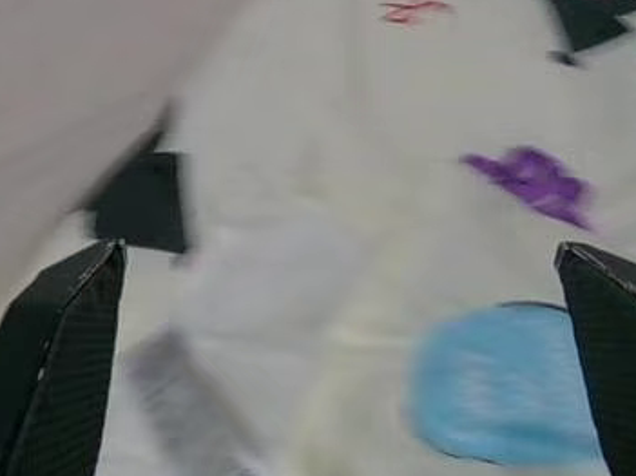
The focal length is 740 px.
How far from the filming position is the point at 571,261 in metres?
0.117

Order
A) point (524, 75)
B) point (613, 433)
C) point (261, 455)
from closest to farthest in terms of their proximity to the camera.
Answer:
point (613, 433), point (261, 455), point (524, 75)

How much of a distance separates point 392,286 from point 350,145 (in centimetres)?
10.4

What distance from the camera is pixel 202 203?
44.6cm

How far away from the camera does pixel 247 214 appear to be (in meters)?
0.444

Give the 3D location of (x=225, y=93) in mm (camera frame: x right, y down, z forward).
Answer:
(-64, -99, 492)

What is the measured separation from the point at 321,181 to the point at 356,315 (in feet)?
0.303

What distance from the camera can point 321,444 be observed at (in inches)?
14.82

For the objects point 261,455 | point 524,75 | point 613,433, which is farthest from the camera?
point 524,75

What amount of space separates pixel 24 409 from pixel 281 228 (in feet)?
1.207

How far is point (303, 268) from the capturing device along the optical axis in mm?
428

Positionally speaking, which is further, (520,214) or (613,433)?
(520,214)

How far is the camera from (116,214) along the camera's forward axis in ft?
1.467

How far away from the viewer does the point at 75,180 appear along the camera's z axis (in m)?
0.521

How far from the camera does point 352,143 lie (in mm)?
476

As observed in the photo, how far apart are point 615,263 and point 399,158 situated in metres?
0.369

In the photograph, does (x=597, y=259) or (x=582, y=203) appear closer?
(x=597, y=259)

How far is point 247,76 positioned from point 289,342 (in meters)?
0.198

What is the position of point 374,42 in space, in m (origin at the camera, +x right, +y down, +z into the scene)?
(0.041, -0.143, 0.528)

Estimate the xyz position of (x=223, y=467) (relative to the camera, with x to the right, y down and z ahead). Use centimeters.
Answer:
(-4.7, 11.2, 36.9)

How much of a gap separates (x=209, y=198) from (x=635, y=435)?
37.2 cm

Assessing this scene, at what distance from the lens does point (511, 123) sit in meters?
0.488

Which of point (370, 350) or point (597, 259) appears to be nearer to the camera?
point (597, 259)
